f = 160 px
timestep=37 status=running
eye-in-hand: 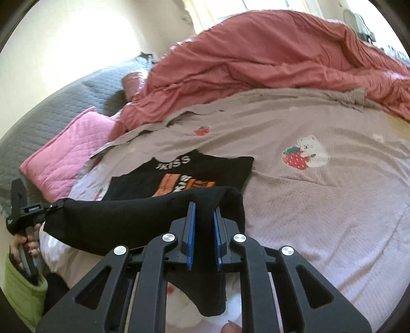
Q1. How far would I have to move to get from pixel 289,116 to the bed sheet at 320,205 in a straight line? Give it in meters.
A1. 0.268 m.

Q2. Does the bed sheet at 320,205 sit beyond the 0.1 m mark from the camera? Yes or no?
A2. Yes.

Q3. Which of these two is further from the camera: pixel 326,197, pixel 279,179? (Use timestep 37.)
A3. Pixel 279,179.

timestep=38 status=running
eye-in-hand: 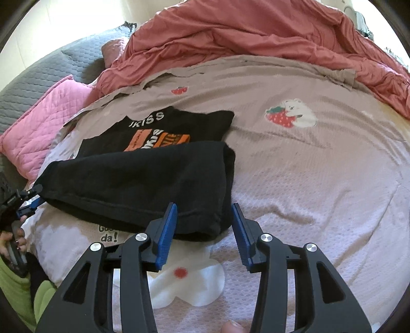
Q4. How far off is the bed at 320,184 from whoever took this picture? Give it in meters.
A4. 0.145 m.

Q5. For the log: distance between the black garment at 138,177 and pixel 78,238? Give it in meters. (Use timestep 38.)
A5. 0.163 m.

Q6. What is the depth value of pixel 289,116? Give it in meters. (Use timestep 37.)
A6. 0.352 m.

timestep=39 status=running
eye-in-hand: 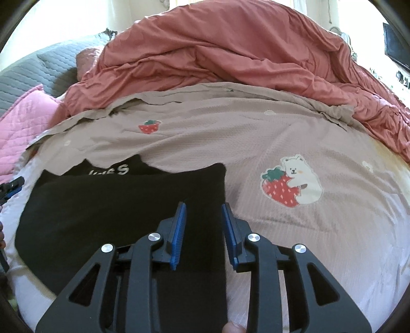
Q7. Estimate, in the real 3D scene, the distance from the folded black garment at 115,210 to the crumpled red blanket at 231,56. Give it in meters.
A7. 0.475 m.

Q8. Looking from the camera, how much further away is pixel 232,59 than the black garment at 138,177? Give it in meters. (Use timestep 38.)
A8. 0.258 m.

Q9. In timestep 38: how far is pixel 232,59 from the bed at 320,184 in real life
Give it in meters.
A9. 0.465 m.

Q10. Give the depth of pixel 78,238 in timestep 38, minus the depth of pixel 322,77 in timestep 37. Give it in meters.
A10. -0.160 m.

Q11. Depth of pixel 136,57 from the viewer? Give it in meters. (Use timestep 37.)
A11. 1.520 m.

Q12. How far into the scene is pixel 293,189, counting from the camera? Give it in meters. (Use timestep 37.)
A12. 0.211 m.

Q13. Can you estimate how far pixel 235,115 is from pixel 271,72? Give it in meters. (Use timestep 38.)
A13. 0.239 m.

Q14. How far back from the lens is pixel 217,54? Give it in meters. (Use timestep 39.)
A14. 0.378 m.

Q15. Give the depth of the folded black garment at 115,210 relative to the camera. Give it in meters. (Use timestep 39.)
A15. 0.170 m.

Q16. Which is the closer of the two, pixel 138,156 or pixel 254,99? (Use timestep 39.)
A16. Pixel 138,156.

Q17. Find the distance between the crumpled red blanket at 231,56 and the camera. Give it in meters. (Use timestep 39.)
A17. 0.375 m.

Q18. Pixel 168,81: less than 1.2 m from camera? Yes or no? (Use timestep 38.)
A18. Yes.

